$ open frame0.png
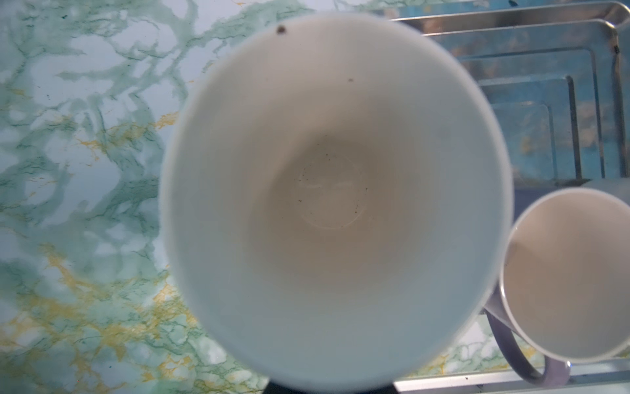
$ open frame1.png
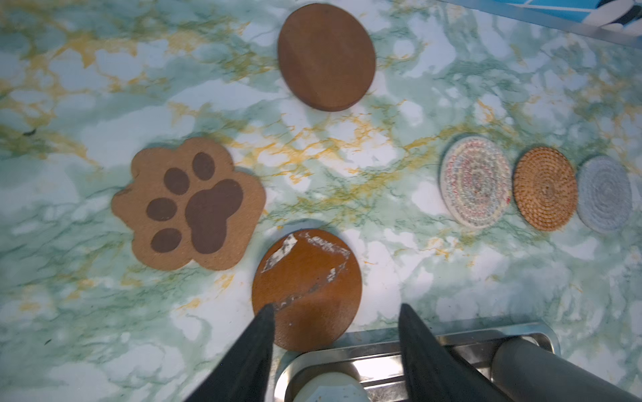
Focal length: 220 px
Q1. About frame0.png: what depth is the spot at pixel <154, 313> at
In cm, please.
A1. The distance from the camera to the spot at pixel <154, 313> is 20.5 centimeters.

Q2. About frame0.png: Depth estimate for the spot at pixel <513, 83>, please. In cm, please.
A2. From the look of it, the spot at pixel <513, 83> is 20.6 centimeters from the camera.

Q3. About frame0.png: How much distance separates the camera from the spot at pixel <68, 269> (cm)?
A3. Along the camera's viewing axis, the spot at pixel <68, 269> is 20.4 centimeters out.

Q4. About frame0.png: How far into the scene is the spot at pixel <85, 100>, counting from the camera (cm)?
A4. The picture puts the spot at pixel <85, 100> at a depth of 20.4 centimeters.

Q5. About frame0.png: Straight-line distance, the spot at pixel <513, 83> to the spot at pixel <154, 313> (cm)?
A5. The estimated distance from the spot at pixel <154, 313> to the spot at pixel <513, 83> is 39.0 centimeters.

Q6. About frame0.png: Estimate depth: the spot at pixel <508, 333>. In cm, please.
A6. The range from the camera to the spot at pixel <508, 333> is 17.0 centimeters.

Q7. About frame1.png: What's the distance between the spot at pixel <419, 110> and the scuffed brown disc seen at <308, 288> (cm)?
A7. The spot at pixel <419, 110> and the scuffed brown disc seen at <308, 288> are 22.9 centimeters apart.

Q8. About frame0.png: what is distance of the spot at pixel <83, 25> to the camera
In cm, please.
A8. Looking through the camera, the spot at pixel <83, 25> is about 20.5 centimeters away.

